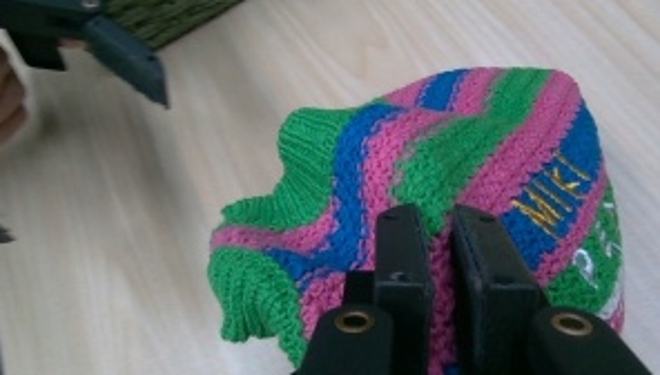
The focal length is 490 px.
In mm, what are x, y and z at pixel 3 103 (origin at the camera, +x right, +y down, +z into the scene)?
(-163, -42, 265)

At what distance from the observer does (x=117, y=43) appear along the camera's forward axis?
218 mm

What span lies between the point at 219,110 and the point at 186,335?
0.13 m

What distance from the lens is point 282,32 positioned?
30.9 centimetres

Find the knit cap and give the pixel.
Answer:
(449,175)

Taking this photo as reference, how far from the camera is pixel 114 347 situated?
247mm

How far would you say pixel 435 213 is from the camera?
0.324 feet

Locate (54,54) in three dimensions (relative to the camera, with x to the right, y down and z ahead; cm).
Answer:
(-12.4, -6.0, 23.7)

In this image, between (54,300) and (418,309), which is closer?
(418,309)

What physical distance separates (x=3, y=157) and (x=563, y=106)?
0.34 meters

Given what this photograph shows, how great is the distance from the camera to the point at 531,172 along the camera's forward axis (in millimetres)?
118

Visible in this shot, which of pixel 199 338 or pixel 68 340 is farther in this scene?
pixel 68 340

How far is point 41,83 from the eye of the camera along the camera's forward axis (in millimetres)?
357

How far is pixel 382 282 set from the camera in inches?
2.65

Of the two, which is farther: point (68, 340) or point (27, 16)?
point (68, 340)

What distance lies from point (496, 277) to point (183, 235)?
220 millimetres

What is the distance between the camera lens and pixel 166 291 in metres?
0.25

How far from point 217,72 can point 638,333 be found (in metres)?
0.27
